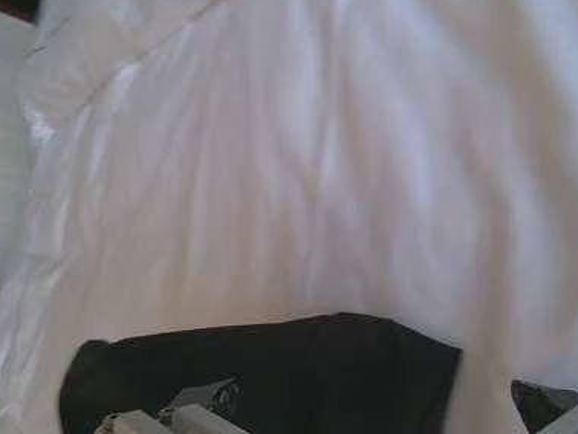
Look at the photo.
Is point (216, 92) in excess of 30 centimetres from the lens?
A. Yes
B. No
A
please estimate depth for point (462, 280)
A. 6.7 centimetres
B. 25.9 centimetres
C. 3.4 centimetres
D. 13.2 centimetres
B
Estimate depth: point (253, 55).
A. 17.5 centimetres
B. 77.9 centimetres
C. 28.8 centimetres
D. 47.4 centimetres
D
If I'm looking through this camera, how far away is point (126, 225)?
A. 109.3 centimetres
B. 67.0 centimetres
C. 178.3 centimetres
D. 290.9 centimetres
B
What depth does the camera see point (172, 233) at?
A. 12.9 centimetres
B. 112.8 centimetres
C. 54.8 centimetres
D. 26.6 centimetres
C
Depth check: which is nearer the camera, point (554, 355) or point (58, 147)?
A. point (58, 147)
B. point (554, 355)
B
